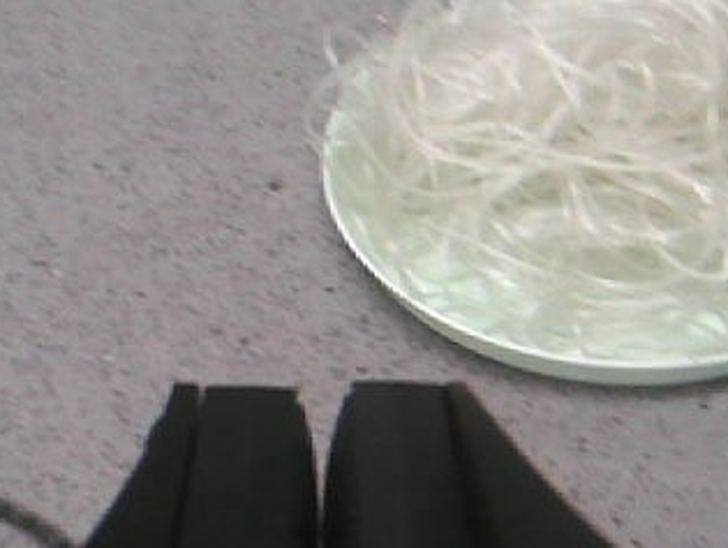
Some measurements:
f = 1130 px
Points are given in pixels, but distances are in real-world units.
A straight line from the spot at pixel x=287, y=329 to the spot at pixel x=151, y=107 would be 13.2 cm long.
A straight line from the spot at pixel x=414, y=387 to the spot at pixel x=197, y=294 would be 25.0 cm long.
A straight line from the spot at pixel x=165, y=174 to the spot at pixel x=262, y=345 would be 9.3 cm long.
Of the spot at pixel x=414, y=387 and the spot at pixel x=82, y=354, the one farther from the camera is the spot at pixel x=82, y=354.
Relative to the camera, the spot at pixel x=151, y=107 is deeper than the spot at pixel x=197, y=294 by 7.2 cm.
